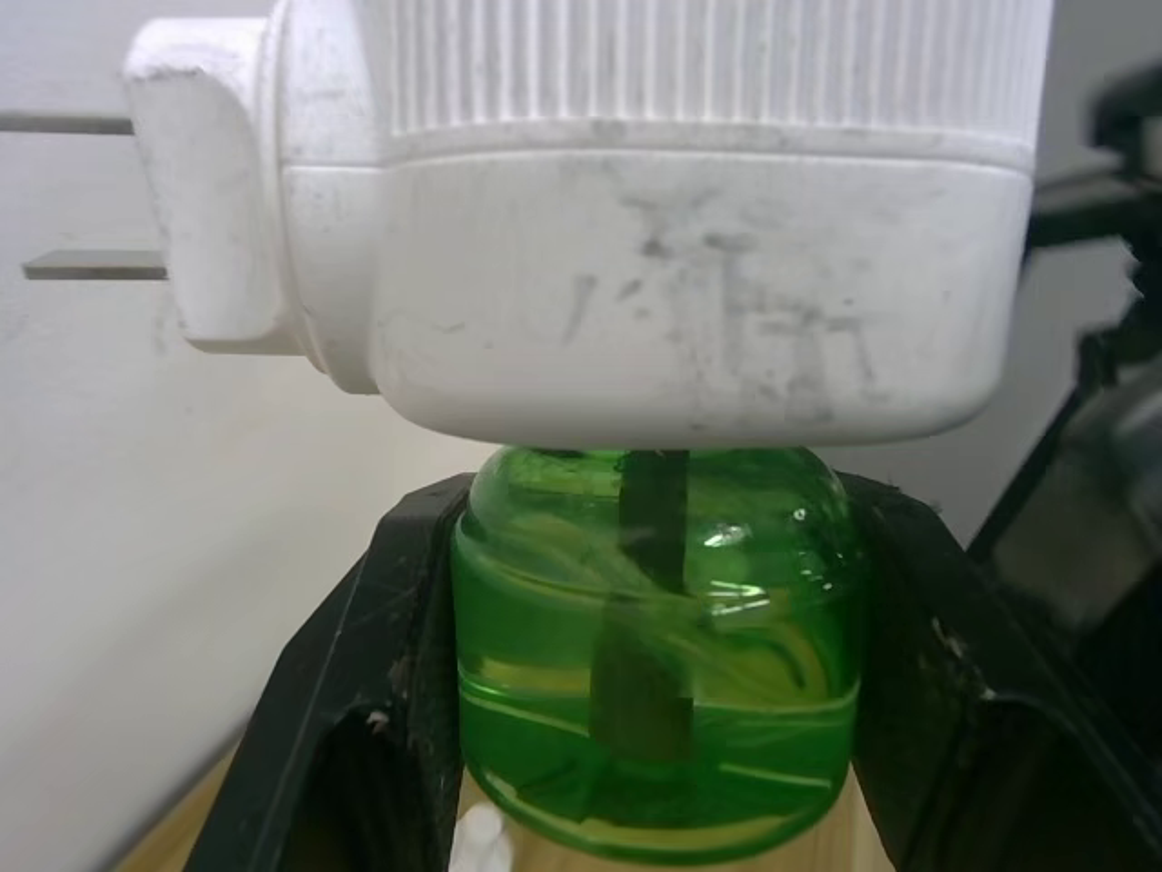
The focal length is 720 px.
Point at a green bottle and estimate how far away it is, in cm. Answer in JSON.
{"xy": [659, 604], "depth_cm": 6.3}
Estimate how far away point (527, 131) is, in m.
0.05
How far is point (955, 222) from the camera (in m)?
0.05
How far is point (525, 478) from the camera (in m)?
0.07
